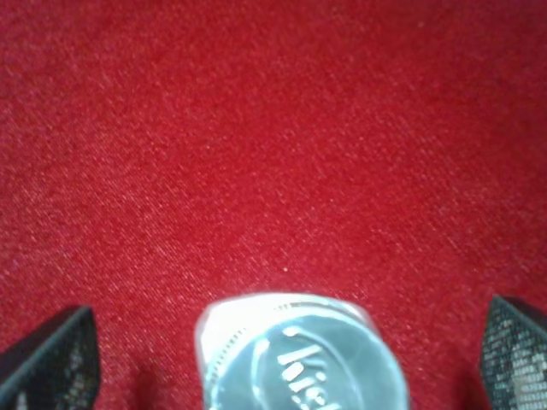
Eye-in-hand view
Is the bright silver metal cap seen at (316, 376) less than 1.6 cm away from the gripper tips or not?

no

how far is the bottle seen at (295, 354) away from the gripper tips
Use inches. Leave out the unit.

1.5

